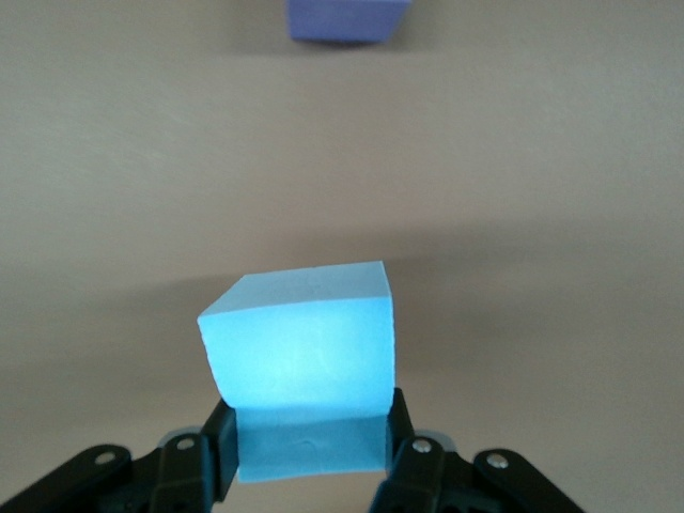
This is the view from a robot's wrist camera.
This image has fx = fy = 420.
Q: Depth to the spot at pixel 306,120, please. In mm, please. No need to be exact.
A: 258 mm
Q: Guess how far the spot at pixel 506,157 is from the lens. In mm, please. No need to be exact.
A: 277 mm
Q: What distance separates the spot at pixel 439,271 from the camera? In mm, please. No need to be exact.
A: 285 mm
Q: Depth of the spot at pixel 432,265 from the viewer? In mm, please. No need to be exact.
A: 283 mm
Q: depth of the spot at pixel 362,196
In mm, please. No need to be exact.
A: 270 mm
Q: How far is the spot at pixel 506,157 from the spot at pixel 654,35? In mm, please. No need to be exact.
A: 128 mm
Q: Are the camera and the spot at pixel 654,35 less than 120 mm apart?
A: nope
